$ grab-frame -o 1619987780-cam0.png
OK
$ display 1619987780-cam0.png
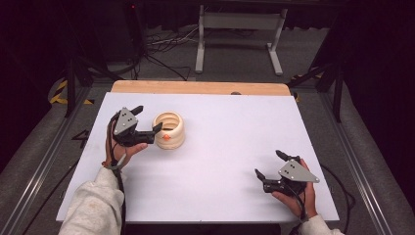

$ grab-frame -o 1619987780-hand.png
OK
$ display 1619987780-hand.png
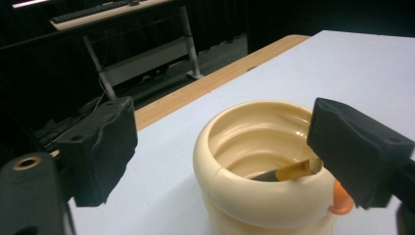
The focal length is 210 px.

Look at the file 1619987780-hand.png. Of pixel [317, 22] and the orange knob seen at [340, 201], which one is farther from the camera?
Pixel [317, 22].
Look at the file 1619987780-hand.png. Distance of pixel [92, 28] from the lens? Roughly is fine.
869 mm.
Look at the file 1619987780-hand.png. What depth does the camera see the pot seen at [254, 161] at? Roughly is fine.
210 mm.
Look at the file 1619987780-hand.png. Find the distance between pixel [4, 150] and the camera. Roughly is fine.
1072 mm.
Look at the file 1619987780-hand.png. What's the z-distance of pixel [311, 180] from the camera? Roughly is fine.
110 mm.
